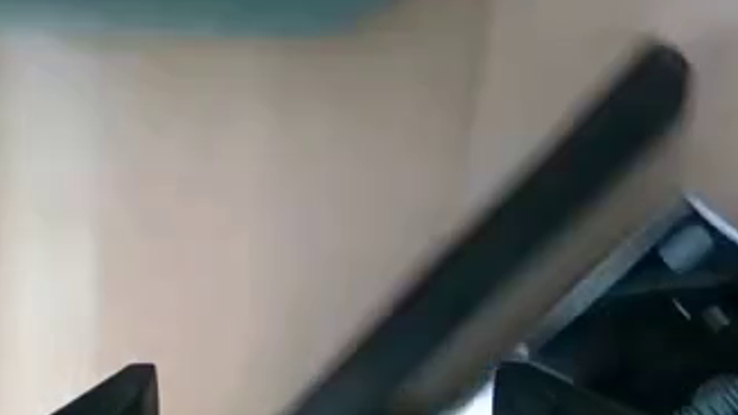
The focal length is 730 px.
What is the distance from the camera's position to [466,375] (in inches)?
6.20

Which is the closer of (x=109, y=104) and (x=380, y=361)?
(x=380, y=361)

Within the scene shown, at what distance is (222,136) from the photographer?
175mm

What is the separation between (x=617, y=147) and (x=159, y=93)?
0.11 m

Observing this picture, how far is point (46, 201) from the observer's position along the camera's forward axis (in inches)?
7.67

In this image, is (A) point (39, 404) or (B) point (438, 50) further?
(A) point (39, 404)

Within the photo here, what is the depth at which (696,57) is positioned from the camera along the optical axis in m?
0.14

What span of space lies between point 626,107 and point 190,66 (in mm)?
98

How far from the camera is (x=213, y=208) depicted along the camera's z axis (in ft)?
0.58

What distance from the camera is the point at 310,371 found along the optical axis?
0.17 metres

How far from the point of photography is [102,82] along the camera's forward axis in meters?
0.19

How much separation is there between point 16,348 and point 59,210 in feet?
0.15

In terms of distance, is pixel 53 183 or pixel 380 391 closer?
pixel 380 391

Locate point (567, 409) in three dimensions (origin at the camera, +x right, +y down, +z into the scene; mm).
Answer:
(23, 24, 90)

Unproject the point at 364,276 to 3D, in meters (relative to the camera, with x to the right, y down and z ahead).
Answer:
(-0.002, 0.015, 0.164)

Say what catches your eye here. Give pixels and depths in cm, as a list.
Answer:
- black stapler [610, 366]: 12.4 cm

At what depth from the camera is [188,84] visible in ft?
0.58
